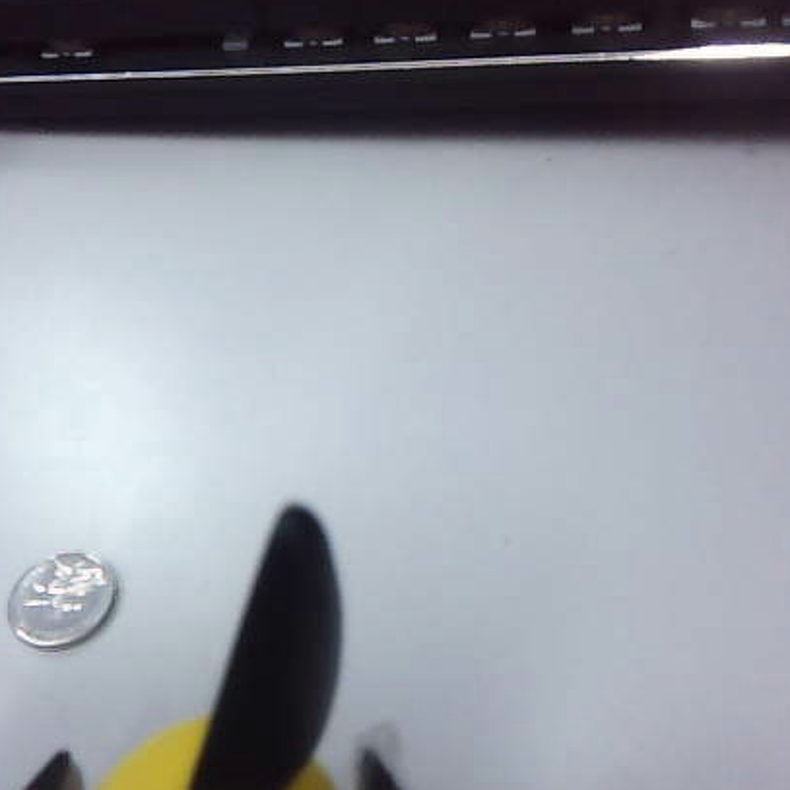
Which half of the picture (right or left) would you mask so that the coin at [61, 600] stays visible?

Right

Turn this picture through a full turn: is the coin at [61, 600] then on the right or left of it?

Left

